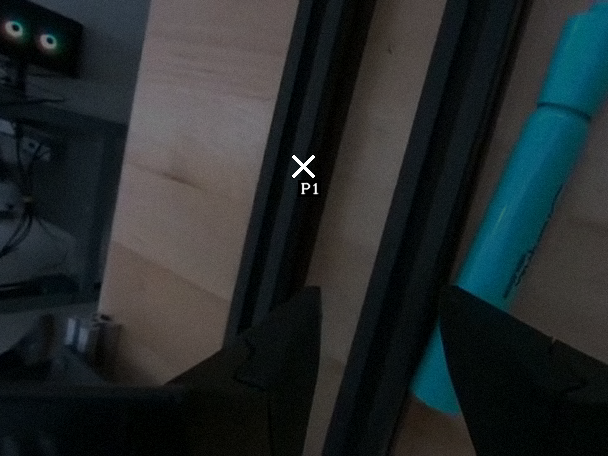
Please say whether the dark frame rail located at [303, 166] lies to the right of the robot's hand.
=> no
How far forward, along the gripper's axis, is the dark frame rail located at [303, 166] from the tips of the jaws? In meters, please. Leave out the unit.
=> 0.052
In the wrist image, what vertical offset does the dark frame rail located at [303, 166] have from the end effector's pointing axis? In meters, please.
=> 0.027 up
